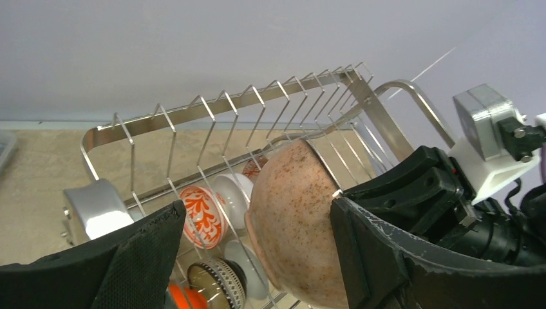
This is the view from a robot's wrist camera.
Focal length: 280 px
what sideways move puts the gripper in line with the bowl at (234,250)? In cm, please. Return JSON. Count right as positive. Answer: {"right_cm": -6.5}
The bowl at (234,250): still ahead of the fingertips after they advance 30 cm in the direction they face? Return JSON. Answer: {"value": false}
